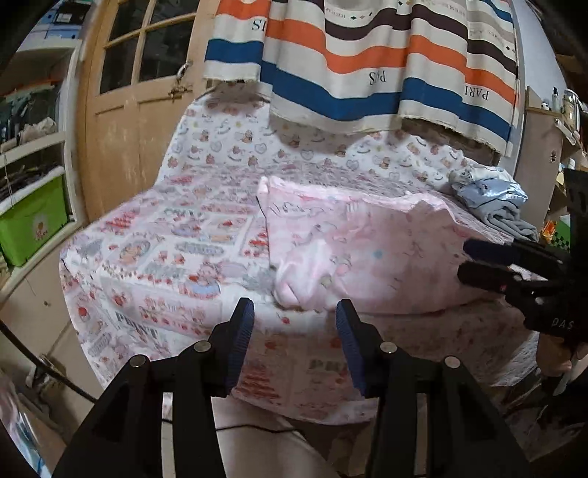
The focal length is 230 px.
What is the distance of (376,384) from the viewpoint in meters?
0.061

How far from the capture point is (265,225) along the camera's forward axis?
22.6 cm

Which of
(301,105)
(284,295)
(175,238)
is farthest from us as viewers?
(301,105)

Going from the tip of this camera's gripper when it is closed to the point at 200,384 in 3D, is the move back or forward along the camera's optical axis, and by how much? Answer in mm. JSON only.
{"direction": "back", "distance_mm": 76}

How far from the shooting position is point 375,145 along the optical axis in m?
0.543

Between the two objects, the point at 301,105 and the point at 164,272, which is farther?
the point at 301,105

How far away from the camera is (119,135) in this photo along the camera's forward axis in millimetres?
684

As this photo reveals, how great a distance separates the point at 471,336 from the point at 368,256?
0.413 ft

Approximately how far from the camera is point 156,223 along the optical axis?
20.3cm

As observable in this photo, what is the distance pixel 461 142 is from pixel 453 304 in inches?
31.38

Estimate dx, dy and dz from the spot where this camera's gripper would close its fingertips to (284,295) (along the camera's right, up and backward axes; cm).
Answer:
(-0.5, 0.4, -0.3)

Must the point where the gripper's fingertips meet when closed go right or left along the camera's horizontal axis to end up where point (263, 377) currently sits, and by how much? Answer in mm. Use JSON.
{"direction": "left", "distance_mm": 23}

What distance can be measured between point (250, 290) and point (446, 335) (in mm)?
155

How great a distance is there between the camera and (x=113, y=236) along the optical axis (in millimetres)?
170

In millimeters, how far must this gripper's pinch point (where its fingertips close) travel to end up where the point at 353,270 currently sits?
44

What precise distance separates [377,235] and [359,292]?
0.056 metres

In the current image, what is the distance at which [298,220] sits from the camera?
8.50 inches

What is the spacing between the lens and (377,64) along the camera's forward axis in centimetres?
36.7

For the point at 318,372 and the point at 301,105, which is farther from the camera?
the point at 301,105

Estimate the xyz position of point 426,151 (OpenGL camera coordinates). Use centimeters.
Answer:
(39.1, 27.3, -53.6)

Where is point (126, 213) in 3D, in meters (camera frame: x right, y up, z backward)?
(-0.197, 0.037, -0.212)

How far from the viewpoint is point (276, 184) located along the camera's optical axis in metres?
0.276

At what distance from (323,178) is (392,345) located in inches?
15.04

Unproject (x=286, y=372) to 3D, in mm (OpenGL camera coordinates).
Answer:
(-5, -94, -148)

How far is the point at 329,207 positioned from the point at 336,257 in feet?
0.358

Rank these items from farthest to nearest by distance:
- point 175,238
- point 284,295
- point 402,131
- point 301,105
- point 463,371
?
point 402,131 → point 301,105 → point 175,238 → point 284,295 → point 463,371
